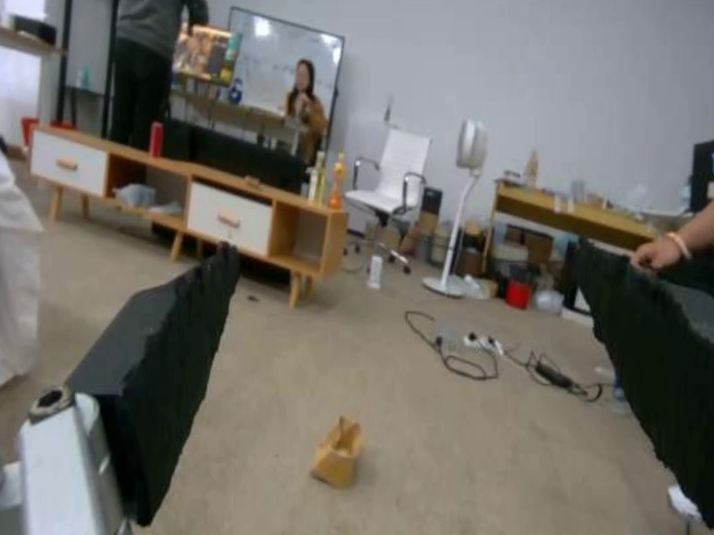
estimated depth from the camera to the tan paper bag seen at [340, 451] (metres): 1.08
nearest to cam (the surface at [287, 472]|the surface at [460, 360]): surface at [287, 472]
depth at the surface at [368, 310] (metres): 2.34
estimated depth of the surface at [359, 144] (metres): 4.85
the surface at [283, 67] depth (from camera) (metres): 4.74
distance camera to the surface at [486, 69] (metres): 4.47
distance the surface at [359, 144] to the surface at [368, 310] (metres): 2.79
